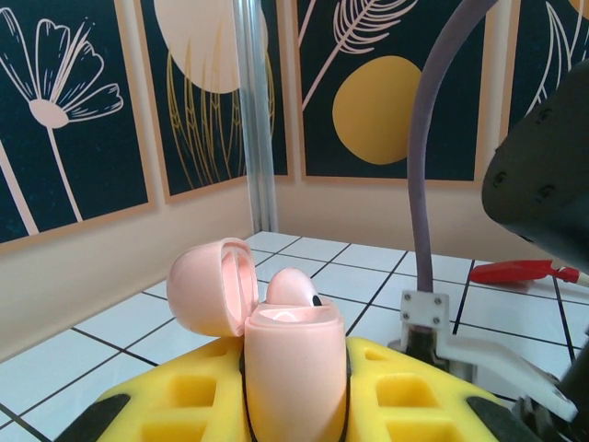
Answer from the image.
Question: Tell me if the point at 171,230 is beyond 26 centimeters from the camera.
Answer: Yes

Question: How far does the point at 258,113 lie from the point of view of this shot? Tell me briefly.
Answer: The point at 258,113 sits about 73.6 centimeters away.

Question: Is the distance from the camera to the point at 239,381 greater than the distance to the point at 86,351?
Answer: No

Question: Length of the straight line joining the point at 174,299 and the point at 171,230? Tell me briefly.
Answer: Looks like 55.3 centimeters.

